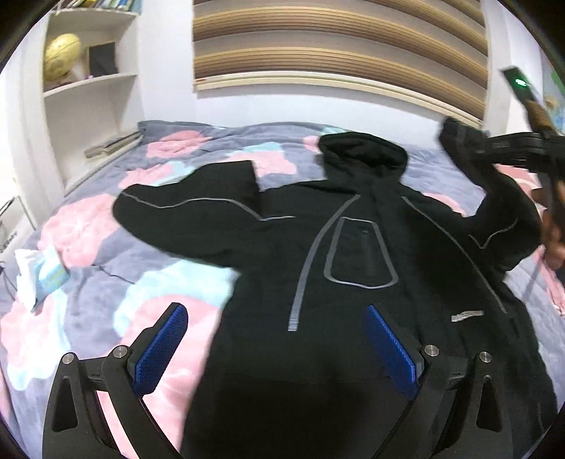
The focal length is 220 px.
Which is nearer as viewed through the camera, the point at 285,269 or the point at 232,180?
the point at 285,269

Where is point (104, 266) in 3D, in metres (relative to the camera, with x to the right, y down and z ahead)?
(-0.306, 0.048, 0.289)

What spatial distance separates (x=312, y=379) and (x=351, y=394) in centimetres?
4.3

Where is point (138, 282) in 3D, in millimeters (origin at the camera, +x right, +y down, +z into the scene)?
(-209, 64, 271)

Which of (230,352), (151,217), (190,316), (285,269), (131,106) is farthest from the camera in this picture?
(131,106)

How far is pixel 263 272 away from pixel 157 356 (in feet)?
0.69

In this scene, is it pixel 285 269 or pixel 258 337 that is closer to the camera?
pixel 258 337

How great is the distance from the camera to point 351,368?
18.4 cm

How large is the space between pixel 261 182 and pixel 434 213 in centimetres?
39.8

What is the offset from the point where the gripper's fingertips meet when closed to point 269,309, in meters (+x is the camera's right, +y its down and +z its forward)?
(-0.011, 0.045, 0.106)

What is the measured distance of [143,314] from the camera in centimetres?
23.3

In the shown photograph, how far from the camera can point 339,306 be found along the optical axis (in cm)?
24.5

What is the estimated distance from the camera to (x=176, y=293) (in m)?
0.26

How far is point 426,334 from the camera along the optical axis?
20.4 cm

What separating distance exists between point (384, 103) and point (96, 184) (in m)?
1.11

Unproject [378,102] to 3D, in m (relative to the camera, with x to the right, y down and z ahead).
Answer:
(0.405, -0.558, 0.693)

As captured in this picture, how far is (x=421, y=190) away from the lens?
515 mm

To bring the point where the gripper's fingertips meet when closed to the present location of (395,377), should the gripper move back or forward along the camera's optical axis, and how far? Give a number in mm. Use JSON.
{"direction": "back", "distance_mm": 63}

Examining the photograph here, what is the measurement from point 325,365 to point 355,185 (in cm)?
36.9

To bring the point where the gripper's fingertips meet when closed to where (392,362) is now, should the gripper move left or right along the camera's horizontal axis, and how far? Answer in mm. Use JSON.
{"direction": "right", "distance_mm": 48}

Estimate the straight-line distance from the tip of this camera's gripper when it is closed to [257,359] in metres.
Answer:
0.11

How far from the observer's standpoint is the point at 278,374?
0.18 meters

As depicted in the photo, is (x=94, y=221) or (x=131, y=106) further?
(x=131, y=106)

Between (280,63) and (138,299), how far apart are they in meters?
0.85

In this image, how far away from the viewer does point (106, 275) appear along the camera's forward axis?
0.900 ft

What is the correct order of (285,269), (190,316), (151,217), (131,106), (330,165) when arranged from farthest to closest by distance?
1. (131,106)
2. (330,165)
3. (151,217)
4. (285,269)
5. (190,316)

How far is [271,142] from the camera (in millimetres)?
674
